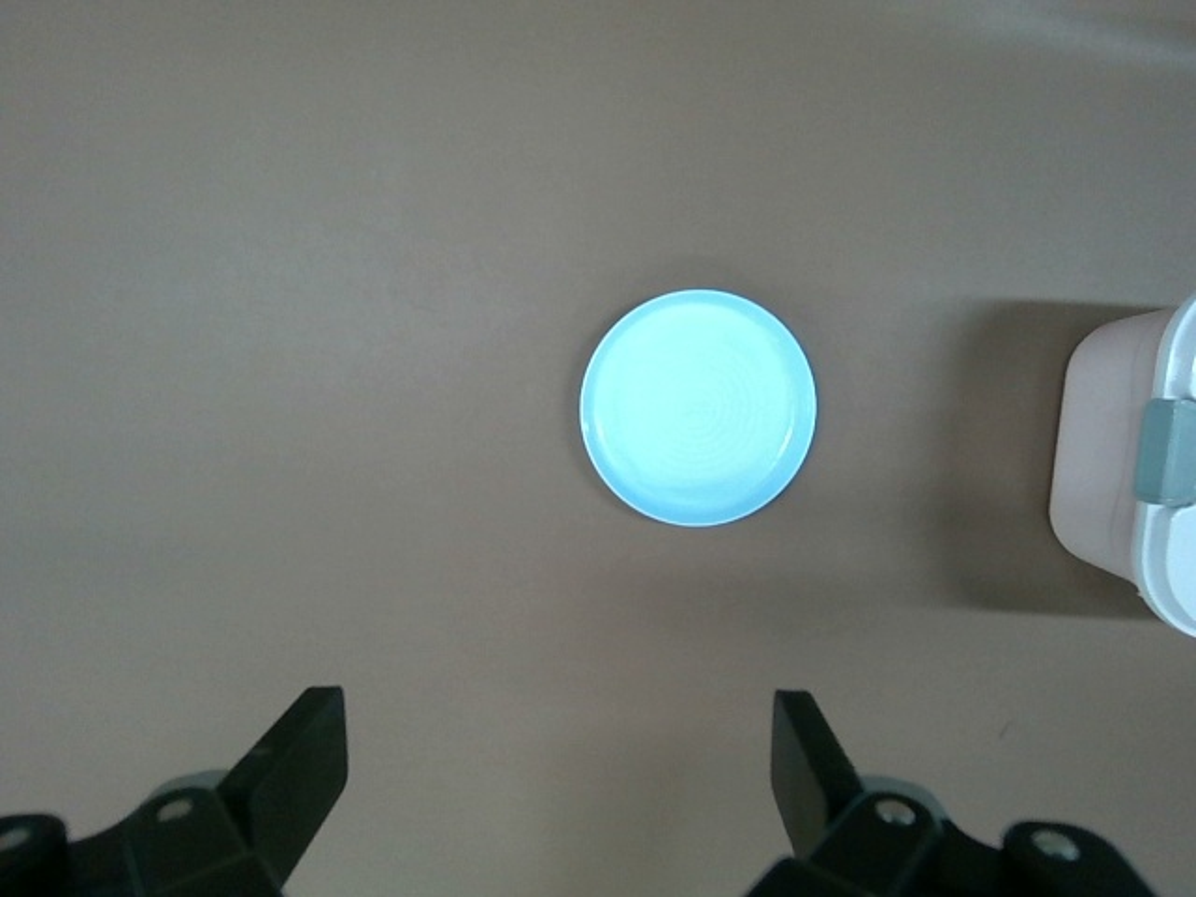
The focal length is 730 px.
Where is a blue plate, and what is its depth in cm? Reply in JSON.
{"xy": [699, 400], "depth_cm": 58.3}
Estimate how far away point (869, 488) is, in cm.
59.6
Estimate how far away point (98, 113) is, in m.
0.561
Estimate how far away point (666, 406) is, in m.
0.583
